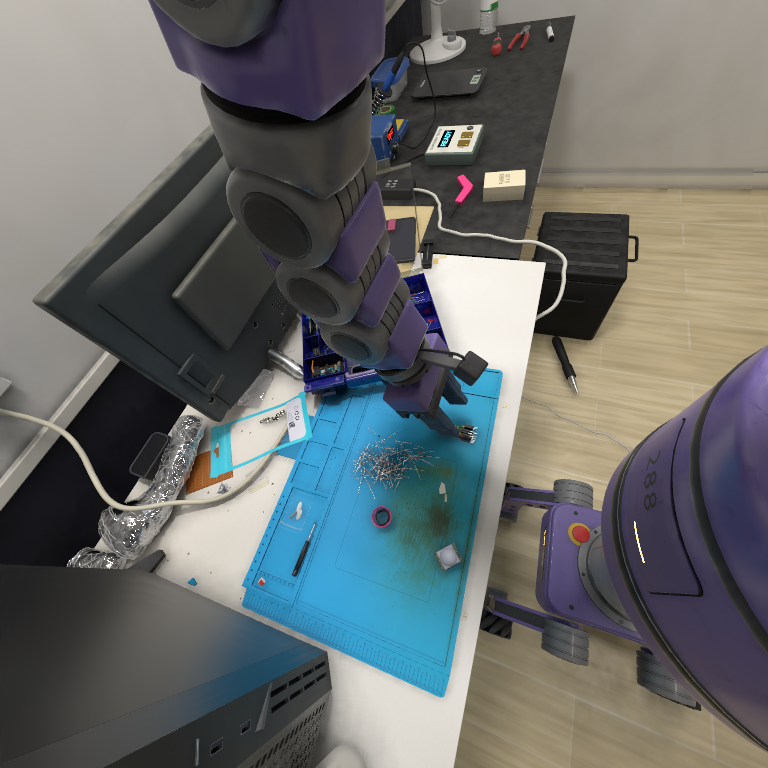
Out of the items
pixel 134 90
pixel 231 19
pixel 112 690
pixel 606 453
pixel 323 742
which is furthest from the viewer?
pixel 606 453

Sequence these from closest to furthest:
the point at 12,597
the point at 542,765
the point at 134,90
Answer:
1. the point at 12,597
2. the point at 134,90
3. the point at 542,765

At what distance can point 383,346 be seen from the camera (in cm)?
32.4

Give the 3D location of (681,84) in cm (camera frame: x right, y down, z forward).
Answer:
(124.7, -125.6, 143.6)

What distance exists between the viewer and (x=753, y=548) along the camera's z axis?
20.1cm

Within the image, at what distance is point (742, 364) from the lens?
0.278 m

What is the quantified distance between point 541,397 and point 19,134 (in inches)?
57.38

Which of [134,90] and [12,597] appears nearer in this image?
[12,597]

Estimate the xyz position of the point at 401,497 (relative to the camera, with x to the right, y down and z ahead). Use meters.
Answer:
(0.026, 0.169, 0.511)

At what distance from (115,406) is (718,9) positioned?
2.298 m

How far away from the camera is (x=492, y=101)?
3.424ft

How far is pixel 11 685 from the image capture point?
19.4 cm

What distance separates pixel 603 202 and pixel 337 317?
211.7cm

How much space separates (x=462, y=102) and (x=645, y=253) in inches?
44.15

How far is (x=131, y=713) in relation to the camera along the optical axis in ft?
0.669

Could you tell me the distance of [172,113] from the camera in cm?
62.9

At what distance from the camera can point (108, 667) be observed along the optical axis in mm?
242

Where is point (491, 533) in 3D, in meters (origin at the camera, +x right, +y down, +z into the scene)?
(0.147, 0.204, 0.467)

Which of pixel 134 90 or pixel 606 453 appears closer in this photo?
pixel 134 90

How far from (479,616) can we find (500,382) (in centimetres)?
33.3

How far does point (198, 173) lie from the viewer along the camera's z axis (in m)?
0.469

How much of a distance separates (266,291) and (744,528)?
2.135 feet

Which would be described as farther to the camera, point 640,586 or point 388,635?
point 388,635
